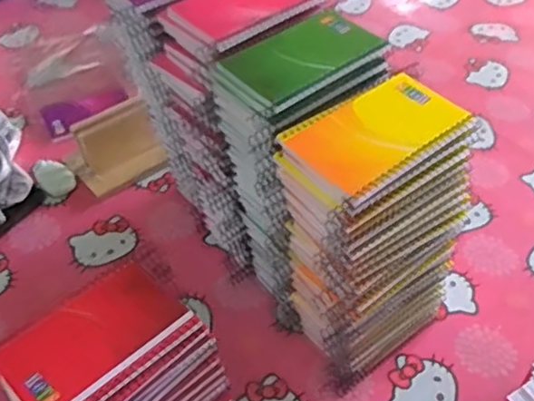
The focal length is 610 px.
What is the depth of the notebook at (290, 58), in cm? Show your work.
Endpoints: (245, 102), (378, 36)
True span ≈ 12.9 cm
Span in pixels = √((378 - 245)² + (102 - 36)²) = 148 px
Depth = focal length × true span / span in pixels = 610 × 12.9 / 148 = 53.2 cm
